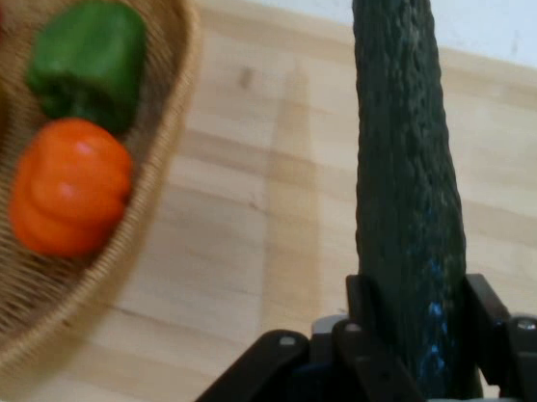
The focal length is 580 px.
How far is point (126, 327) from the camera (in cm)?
36.4
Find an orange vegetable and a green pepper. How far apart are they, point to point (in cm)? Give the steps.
Orange vegetable: pixel (71, 185), depth ≈ 31.8 cm
Green pepper: pixel (87, 65), depth ≈ 36.4 cm
Difference in the image plane ≈ 7.7 cm
Depth difference = 36.4 − 31.8 = 4.6 cm
Distance = √(difference in the image plane² + depth difference²) = √(7.7² + 4.6²) = 9.0 cm
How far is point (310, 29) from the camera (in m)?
0.463
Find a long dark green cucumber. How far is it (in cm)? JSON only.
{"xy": [410, 236], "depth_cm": 16.7}
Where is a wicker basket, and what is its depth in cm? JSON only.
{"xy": [43, 291], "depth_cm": 36.1}
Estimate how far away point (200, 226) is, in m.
0.393
